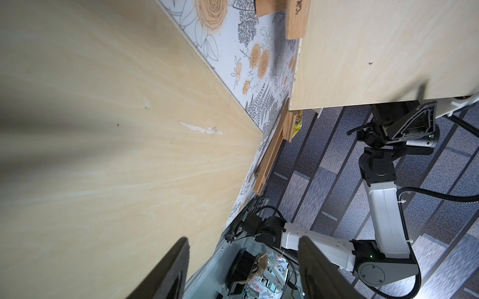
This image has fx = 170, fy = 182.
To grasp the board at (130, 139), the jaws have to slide left.
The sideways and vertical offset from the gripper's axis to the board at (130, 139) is 7.0 cm left and 4.5 cm up.
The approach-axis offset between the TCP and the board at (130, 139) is 3.5 cm.
